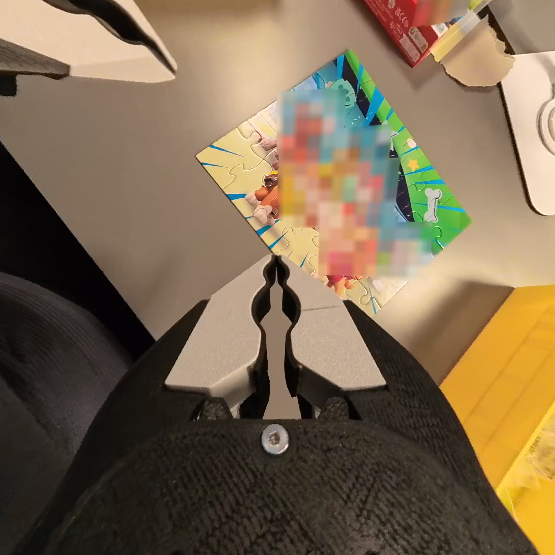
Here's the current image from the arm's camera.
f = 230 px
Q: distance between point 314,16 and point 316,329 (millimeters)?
383 mm.
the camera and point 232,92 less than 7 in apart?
Nope.
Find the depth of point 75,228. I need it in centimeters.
22.6 cm.
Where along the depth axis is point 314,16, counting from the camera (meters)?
0.277 m.
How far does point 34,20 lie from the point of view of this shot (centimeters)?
8.8 cm.
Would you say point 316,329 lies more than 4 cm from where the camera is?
Yep.
